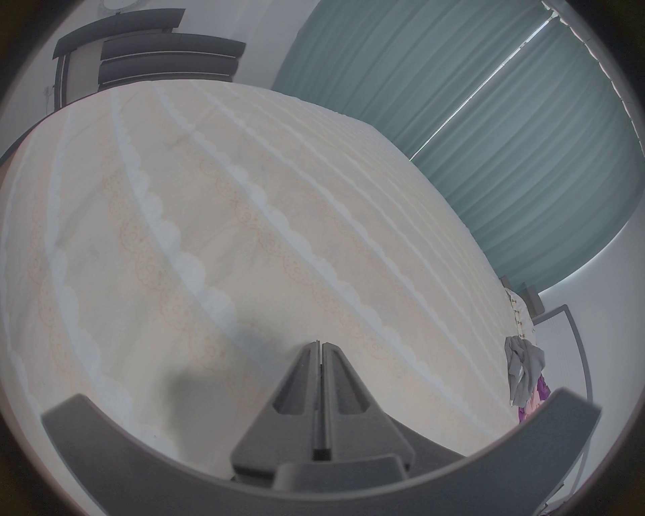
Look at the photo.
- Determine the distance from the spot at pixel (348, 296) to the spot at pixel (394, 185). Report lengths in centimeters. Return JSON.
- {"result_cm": 32.5}
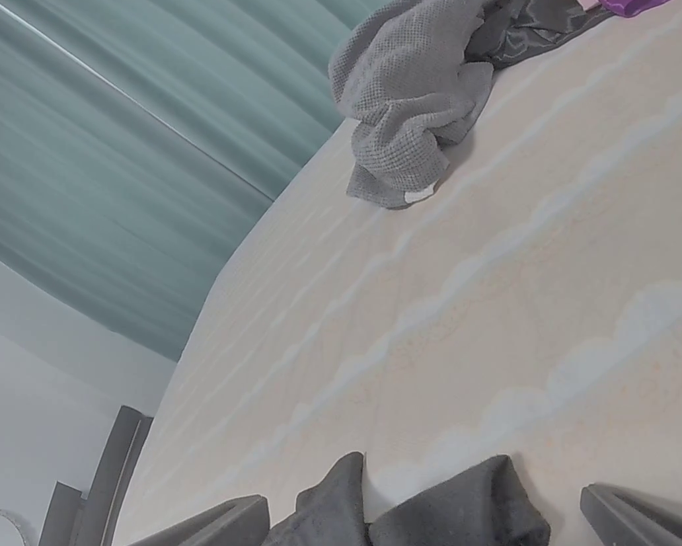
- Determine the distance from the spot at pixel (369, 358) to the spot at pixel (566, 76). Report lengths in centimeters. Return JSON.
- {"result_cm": 23.9}
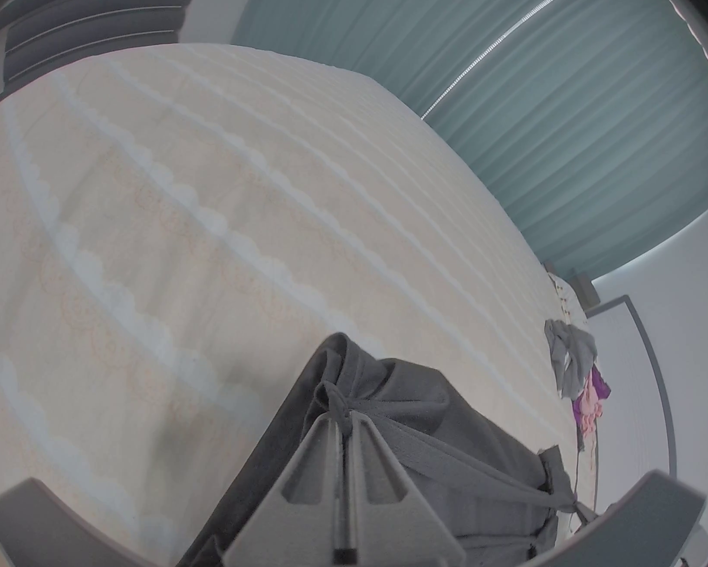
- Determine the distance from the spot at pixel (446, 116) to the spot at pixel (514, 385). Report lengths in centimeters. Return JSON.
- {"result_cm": 140.3}
